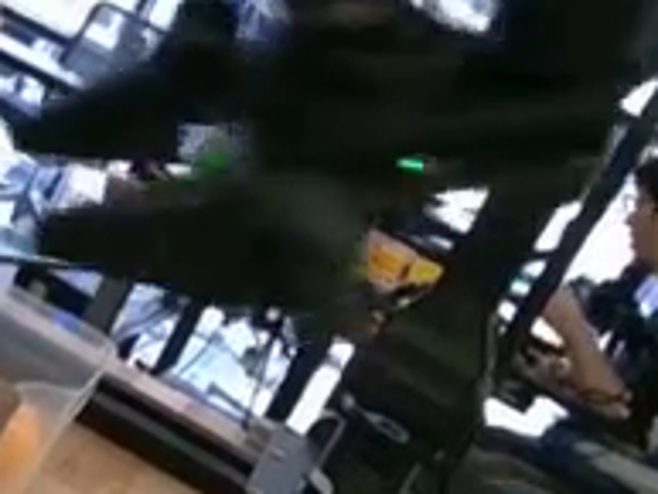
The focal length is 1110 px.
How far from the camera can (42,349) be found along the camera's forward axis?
65.7cm

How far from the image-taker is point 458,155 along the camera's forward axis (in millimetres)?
394

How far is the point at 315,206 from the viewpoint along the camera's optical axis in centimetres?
35.3

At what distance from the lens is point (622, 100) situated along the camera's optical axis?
1.305 feet

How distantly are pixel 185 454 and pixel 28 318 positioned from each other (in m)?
0.150

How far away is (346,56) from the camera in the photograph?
0.370 metres

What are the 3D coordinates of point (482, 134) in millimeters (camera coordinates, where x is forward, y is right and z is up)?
(393, 48, 37)

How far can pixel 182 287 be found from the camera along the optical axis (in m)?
0.365

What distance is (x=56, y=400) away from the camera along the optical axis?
52.8cm

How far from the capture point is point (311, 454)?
79.7 centimetres

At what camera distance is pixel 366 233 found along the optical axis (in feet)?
1.122

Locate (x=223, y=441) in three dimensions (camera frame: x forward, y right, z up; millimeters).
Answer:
(782, -76, -138)

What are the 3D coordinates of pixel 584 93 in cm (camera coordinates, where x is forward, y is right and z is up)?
(39.9, 8.1, 5.0)
